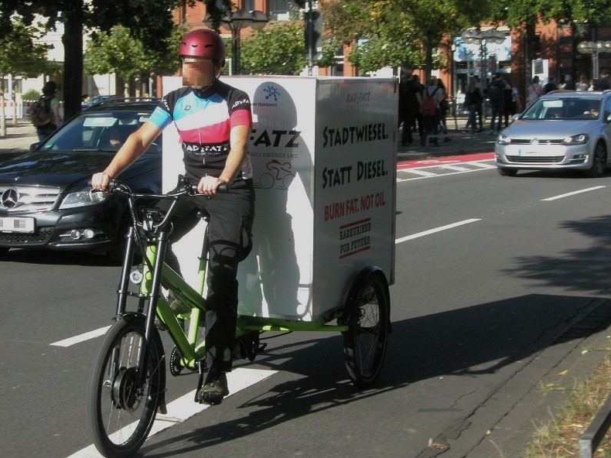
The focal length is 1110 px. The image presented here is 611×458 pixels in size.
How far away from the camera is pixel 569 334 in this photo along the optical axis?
8.02 metres

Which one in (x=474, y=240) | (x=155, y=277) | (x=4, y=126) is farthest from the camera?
(x=4, y=126)

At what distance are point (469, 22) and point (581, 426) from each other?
32714mm

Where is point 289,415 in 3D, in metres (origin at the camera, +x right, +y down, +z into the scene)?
(-0.08, 0.99, 5.91)

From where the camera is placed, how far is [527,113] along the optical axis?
2246 centimetres

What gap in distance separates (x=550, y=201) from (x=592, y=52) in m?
29.8

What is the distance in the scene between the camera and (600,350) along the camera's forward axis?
7.36 meters

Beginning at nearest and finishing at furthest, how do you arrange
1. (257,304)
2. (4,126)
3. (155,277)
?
1. (155,277)
2. (257,304)
3. (4,126)

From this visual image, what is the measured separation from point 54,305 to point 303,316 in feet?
11.8

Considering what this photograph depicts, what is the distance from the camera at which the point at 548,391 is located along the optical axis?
252 inches

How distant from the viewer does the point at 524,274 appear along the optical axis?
10.6m

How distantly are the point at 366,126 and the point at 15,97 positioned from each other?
6176cm

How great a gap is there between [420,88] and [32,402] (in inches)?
1006

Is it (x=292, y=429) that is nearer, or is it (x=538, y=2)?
(x=292, y=429)

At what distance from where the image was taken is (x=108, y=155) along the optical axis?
1148cm

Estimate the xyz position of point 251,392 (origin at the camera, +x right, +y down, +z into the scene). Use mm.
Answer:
(-306, 931, 6311)

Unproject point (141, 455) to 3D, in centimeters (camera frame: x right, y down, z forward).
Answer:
(-76, 105, 515)

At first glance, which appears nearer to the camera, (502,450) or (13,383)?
(502,450)

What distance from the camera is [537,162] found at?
67.9ft

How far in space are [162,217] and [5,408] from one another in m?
1.65

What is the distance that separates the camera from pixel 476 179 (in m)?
20.8

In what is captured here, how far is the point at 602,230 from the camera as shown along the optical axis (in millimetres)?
13473

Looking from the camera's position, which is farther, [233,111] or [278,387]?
[278,387]
